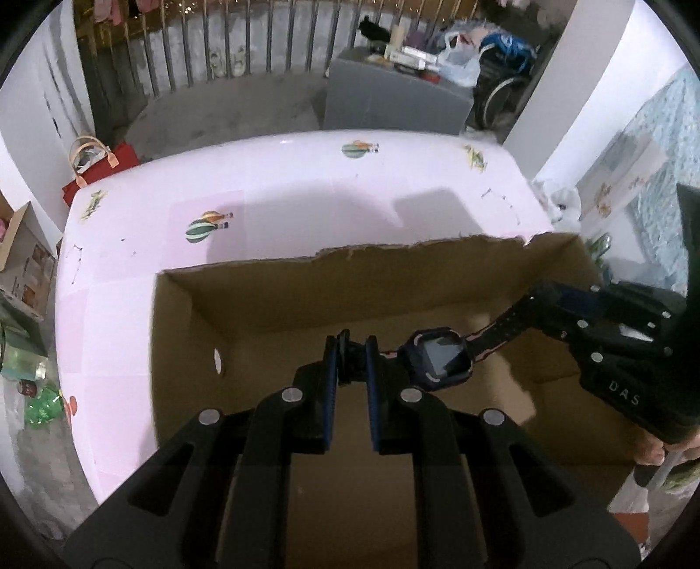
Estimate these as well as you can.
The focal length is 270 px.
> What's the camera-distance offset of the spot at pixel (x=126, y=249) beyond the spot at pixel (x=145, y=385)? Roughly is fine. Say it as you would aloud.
Five centimetres
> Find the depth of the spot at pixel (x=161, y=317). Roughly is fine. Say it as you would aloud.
Ten centimetres
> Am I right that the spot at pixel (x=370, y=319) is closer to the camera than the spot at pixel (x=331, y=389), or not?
No
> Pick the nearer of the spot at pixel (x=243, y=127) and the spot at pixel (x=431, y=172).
The spot at pixel (x=431, y=172)
